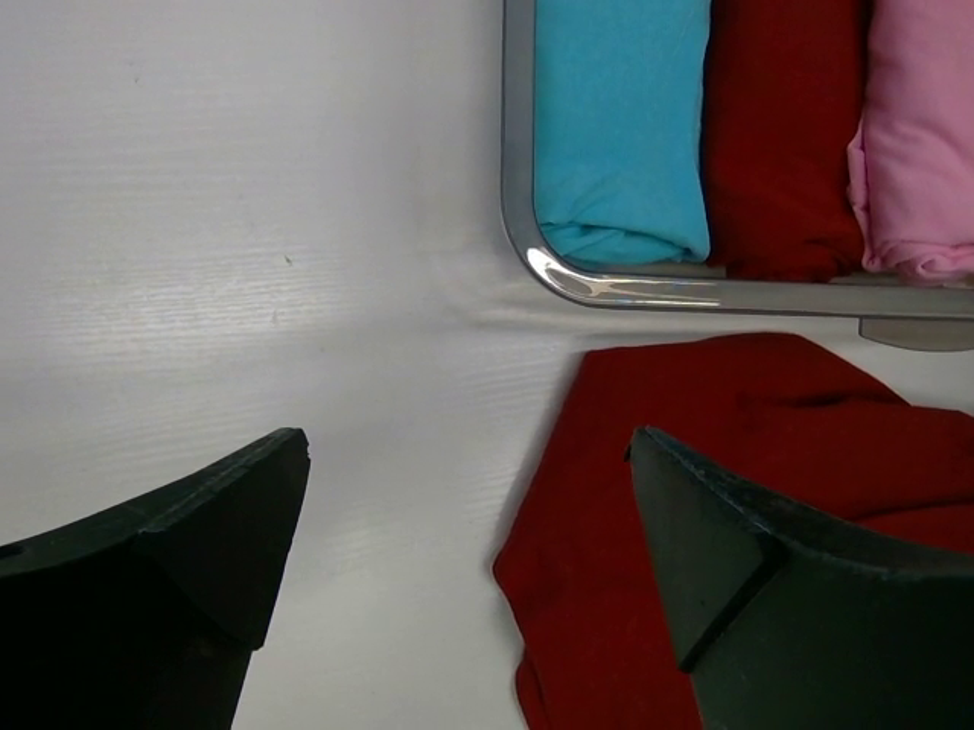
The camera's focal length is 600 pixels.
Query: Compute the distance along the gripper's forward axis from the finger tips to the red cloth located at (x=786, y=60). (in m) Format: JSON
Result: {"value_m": 0.207}
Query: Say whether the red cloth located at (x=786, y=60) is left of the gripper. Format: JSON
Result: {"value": false}
